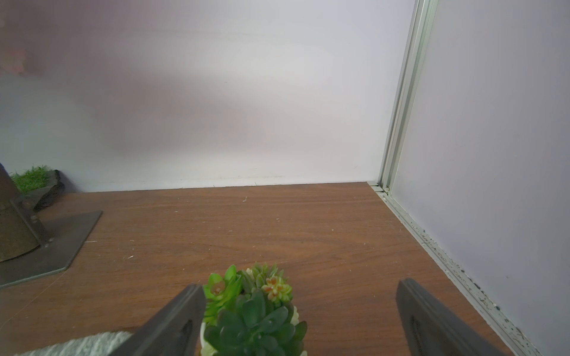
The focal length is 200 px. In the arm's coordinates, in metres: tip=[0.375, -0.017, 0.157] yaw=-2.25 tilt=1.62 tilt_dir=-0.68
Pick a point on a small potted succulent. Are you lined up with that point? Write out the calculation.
Small potted succulent: pixel (255, 315)
Where the gripper would land if lowered vertically: below the picture
Gap right in the picture ~ -0.029 m
Gap up in the picture ~ 0.027 m
Picture right, in the arm's axes = (cos(yaw), sin(yaw)) = (cos(-2.25), sin(-2.25)) = (-0.628, -0.778)
Picture up, in the arm's axes = (-sin(yaw), cos(yaw)) = (0.778, -0.628)
Move = gap right * picture right + gap up * picture up = -0.029 * (-0.628, -0.778) + 0.027 * (0.778, -0.628) = (0.039, 0.006) m
Goal = tip + move = (0.375, -0.017) + (0.039, 0.006) = (0.414, -0.011) m
Length of the move = sqrt(0.039**2 + 0.006**2) = 0.039 m
Lined up (within 0.02 m)? 0.039 >= 0.02, so no
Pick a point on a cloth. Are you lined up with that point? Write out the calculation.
Cloth: pixel (77, 344)
Where the gripper would land if lowered vertically: below the picture
Gap right in the picture ~ -0.213 m
Gap up in the picture ~ 0.048 m
Picture right, in the arm's axes = (cos(yaw), sin(yaw)) = (cos(-2.25), sin(-2.25)) = (-0.628, -0.778)
Picture up, in the arm's axes = (-sin(yaw), cos(yaw)) = (0.778, -0.628)
Move = gap right * picture right + gap up * picture up = -0.213 * (-0.628, -0.778) + 0.048 * (0.778, -0.628) = (0.171, 0.136) m
Goal = tip + move = (0.375, -0.017) + (0.171, 0.136) = (0.546, 0.119) m
Length of the move = sqrt(0.171**2 + 0.136**2) = 0.218 m
Lined up (within 0.02 m)? 0.218 >= 0.02, so no
